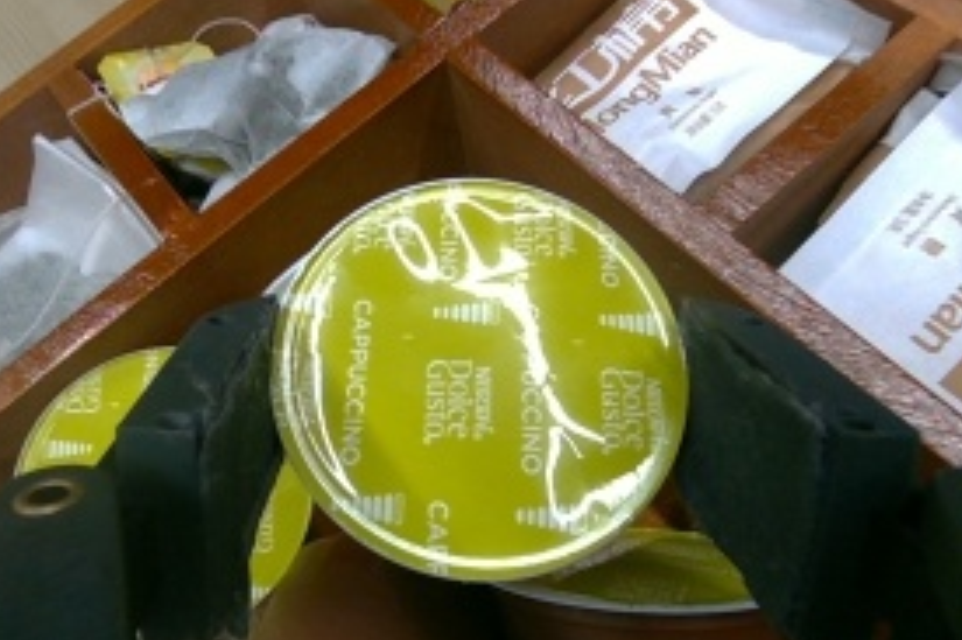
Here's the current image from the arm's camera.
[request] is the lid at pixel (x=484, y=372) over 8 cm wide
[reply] no
